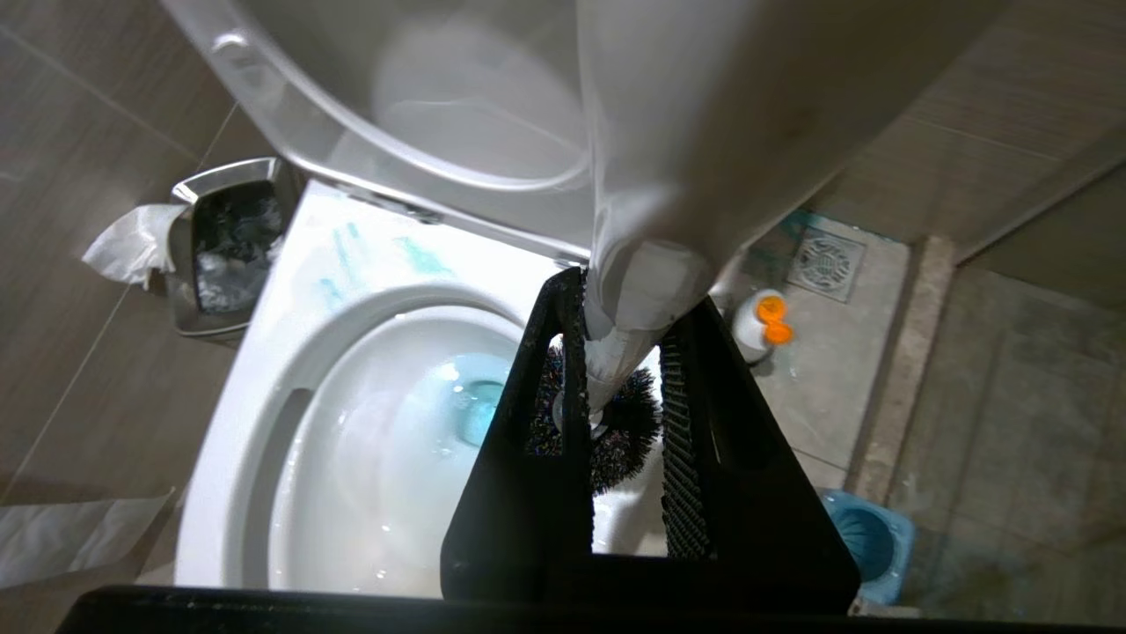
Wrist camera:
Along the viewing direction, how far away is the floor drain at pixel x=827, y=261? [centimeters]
88.7 cm
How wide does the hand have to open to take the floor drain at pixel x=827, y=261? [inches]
3.6 in
